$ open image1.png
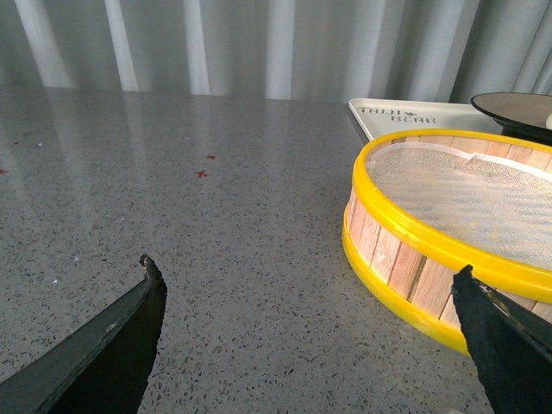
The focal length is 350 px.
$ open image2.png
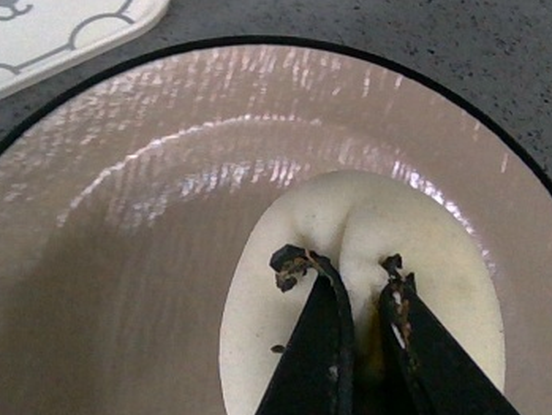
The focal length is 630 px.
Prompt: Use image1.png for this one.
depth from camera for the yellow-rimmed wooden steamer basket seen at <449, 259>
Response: about 18.5 centimeters

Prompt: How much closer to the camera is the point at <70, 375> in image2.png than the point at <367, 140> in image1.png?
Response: 29.9 centimeters

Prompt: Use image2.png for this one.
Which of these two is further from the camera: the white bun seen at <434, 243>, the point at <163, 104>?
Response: the point at <163, 104>

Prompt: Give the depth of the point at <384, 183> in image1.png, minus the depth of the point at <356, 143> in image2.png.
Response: 7.7 centimeters

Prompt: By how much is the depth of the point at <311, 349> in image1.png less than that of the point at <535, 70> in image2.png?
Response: 10.0 centimeters

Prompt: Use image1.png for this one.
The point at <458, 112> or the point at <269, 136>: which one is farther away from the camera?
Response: the point at <458, 112>

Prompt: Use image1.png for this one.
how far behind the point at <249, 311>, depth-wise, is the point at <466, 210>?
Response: about 7.0 centimeters

